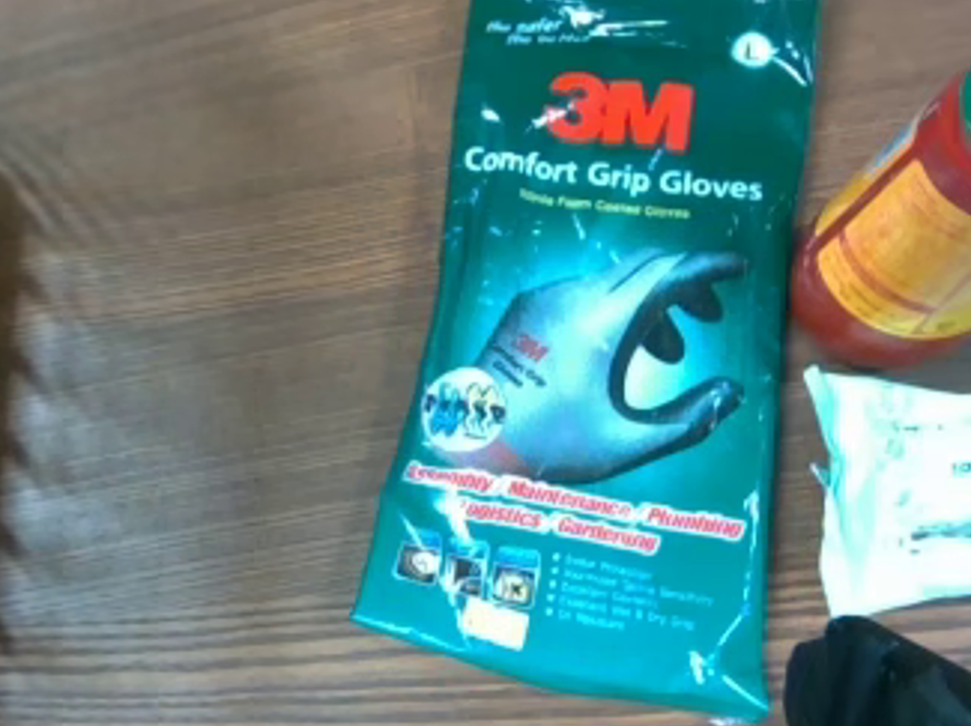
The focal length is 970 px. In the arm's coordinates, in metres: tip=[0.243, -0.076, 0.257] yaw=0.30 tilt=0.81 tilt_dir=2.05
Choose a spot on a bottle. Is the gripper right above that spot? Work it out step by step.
Bottle: pixel (930, 237)
Spot straight below the gripper: (483, 669)
Gap right in the picture ≈ 0.130 m
Gap up in the picture ≈ 0.113 m
Picture right, in the arm's axes = (cos(yaw), sin(yaw)) = (cos(0.30), sin(0.30)) = (0.955, 0.296)
Picture up, in the arm's axes = (-sin(yaw), cos(yaw)) = (-0.296, 0.955)
Move = gap right × picture right + gap up × picture up = 0.130 × (0.955, 0.296) + 0.113 × (-0.296, 0.955) = (0.091, 0.146) m
Goal = tip + move = (0.243, -0.076) + (0.091, 0.146) = (0.334, 0.070) m
Distance to move = √(0.091² + 0.146²) = 0.172 m
Lined up (within 0.02 m)? 0.172 ≥ 0.02, so no
